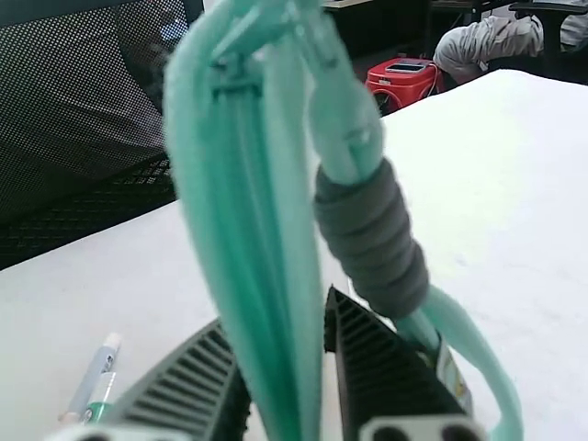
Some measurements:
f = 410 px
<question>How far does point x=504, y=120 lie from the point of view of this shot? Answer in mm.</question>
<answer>Around 510 mm</answer>
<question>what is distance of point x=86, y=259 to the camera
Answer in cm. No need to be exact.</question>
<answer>Around 39 cm</answer>
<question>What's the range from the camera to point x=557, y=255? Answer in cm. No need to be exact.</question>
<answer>Around 31 cm</answer>
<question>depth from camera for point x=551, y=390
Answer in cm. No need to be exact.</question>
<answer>Around 23 cm</answer>
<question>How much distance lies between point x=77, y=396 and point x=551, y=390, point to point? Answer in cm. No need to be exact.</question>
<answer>Around 27 cm</answer>
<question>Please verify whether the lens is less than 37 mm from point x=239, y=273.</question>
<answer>No</answer>
